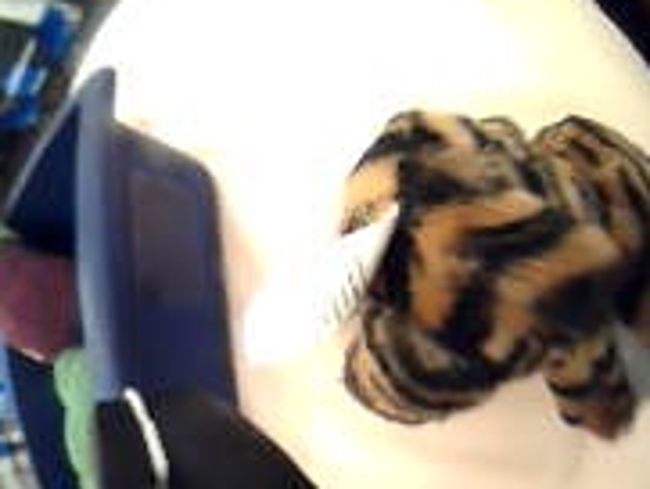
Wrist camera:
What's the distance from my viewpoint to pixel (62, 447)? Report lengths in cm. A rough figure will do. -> 14
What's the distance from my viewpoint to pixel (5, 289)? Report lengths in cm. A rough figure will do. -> 11
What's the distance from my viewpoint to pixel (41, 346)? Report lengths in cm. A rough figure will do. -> 12
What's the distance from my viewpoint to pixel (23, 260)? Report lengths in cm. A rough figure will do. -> 13
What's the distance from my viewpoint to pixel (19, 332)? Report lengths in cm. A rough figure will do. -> 11
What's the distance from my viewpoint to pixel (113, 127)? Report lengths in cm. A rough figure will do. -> 10
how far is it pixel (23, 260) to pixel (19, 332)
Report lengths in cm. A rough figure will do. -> 6
